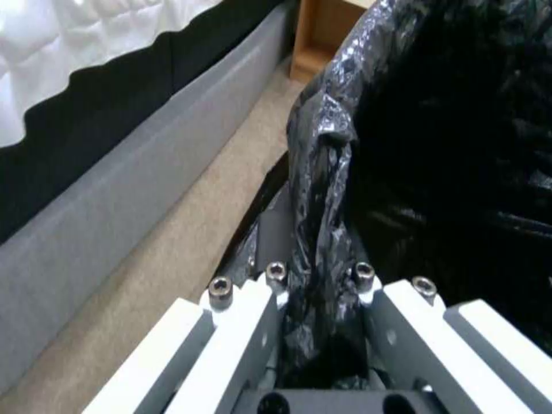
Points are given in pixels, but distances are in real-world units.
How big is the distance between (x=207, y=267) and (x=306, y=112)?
1.681 ft

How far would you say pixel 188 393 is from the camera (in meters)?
0.061

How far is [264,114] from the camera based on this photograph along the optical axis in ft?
3.248

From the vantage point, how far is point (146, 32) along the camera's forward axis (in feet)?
1.302

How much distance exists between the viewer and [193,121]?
634mm

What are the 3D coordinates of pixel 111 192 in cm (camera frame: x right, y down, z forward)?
(-27.4, -1.8, 47.0)

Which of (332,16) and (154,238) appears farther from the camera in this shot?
(332,16)

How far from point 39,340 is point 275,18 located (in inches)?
38.46

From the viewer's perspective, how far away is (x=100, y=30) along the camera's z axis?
32.5cm

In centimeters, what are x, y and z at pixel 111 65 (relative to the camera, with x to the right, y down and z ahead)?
(-24.1, -15.5, 40.9)

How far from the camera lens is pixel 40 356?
0.445 meters

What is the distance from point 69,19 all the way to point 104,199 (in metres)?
0.229

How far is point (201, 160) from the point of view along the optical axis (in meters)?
0.721

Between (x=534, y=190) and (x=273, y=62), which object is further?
(x=273, y=62)

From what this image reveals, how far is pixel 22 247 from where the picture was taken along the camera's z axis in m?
0.353

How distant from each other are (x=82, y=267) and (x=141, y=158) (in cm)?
16.6

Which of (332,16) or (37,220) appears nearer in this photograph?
(37,220)

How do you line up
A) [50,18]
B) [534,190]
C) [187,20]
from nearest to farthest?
[534,190] → [50,18] → [187,20]

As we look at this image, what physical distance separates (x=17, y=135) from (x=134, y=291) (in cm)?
33.0

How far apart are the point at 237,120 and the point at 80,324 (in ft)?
1.860

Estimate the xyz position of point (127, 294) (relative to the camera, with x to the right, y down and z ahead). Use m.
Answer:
(-0.280, 0.124, 0.529)

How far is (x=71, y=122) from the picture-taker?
374mm

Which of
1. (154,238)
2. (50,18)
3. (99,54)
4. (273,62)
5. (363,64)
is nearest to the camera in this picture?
(363,64)
